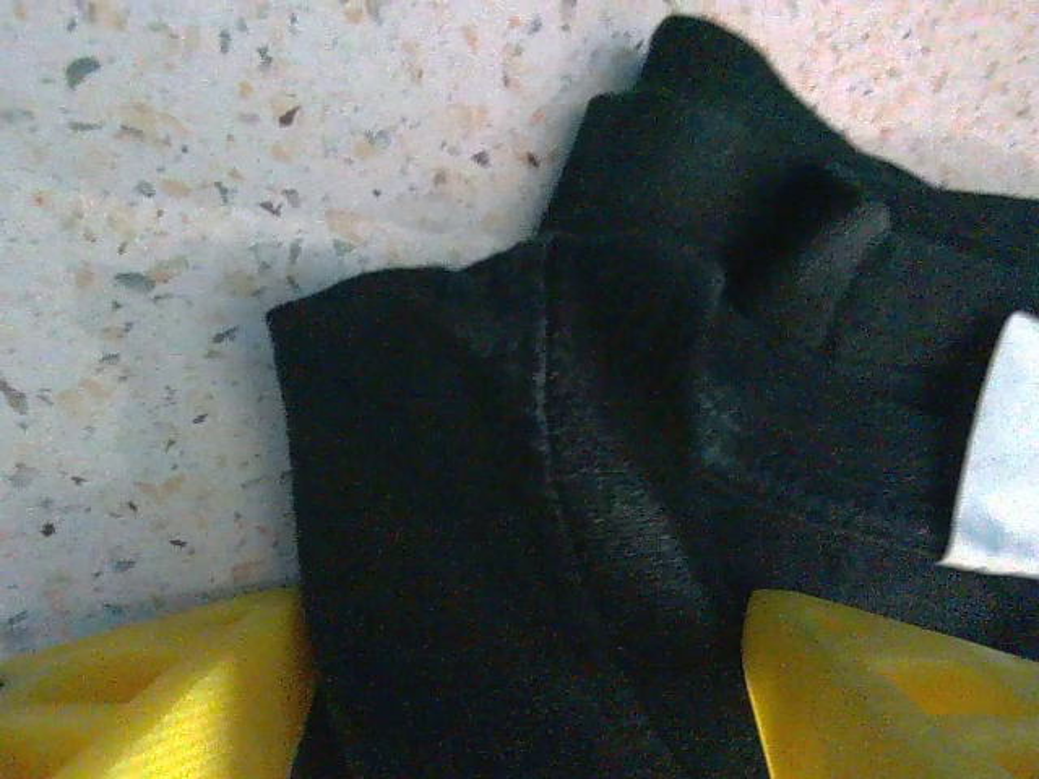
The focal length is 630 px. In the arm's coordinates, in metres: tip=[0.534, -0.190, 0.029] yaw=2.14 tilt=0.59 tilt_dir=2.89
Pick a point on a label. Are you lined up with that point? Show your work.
Label: at (999, 463)
Where the gripper would land: (527, 620)
Offset right in the picture ≈ 0.088 m
Offset up in the picture ≈ 0.019 m
Picture right, in the arm's axes = (cos(yaw), sin(yaw)) = (cos(2.14), sin(2.14)) = (-0.539, 0.842)
Picture up, in the arm's axes = (-sin(yaw), cos(yaw)) = (-0.842, -0.539)
Move = offset right × picture right + offset up × picture up = 0.088 × (-0.539, 0.842) + 0.019 × (-0.842, -0.539) = (-0.063, 0.064) m
New position = tip + move = (0.534, -0.190) + (-0.063, 0.064) = (0.471, -0.126) m
Distance to move = √((-0.063)² + 0.064²) = 0.090 m
Lined up (within 0.02 m)? 0.090 ≥ 0.02, so no
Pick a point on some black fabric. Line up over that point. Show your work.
Black fabric: at (536, 536)
Where the gripper would land: (527, 620)
Offset right in the picture ≈ -0.004 m
Offset up in the picture ≈ 0.017 m
Picture right, in the arm's axes = (cos(yaw), sin(yaw)) = (cos(2.14), sin(2.14)) = (-0.539, 0.842)
Picture up, in the arm's axes = (-sin(yaw), cos(yaw)) = (-0.842, -0.539)
Move = offset right × picture right + offset up × picture up = -0.004 × (-0.539, 0.842) + 0.017 × (-0.842, -0.539) = (-0.012, -0.013) m
New position = tip + move = (0.534, -0.190) + (-0.012, -0.013) = (0.522, -0.203) m
Distance to move = √((-0.012)² + (-0.013)²) = 0.018 m
Lined up already (within 0.02 m)? 0.018 < 0.02, so yes
